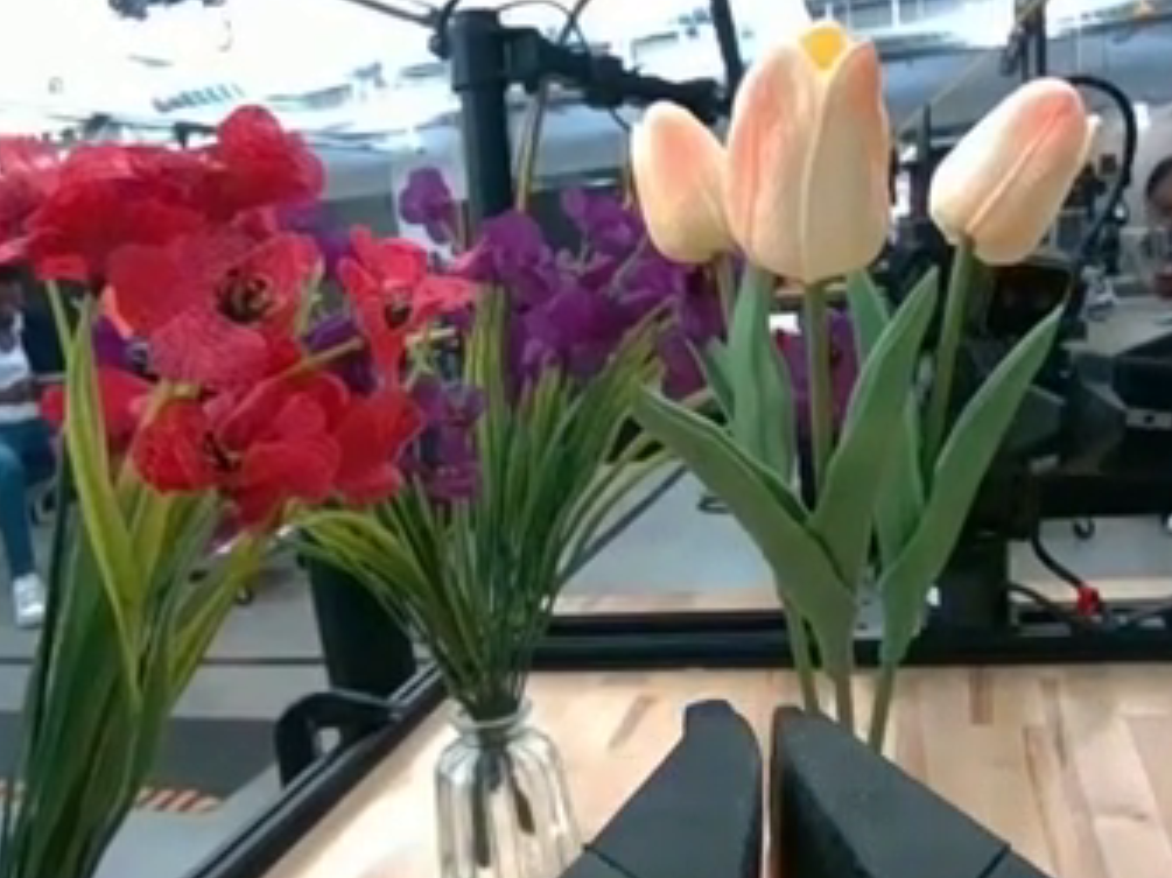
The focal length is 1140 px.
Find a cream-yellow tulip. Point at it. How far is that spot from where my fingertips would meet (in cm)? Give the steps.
Where the fingertips would meet: pixel (766, 754), depth ≈ 11.0 cm
Cream-yellow tulip: pixel (809, 127), depth ≈ 20.6 cm
Ahead = object depth - fingertip depth = 20.6 - 11.0 = 9.6 cm
Right of the fingertips ≈ 1.7 cm
Down from the fingertips ≈ -9.7 cm
Straight-line distance = √(ahead² + right² + down²) = √(9.6² + 1.7² + (-9.7)²) = 13.8 cm
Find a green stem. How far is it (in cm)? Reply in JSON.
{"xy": [967, 271], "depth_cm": 28.7}
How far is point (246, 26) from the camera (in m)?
4.409
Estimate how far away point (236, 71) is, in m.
4.466
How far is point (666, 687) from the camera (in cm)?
78.6
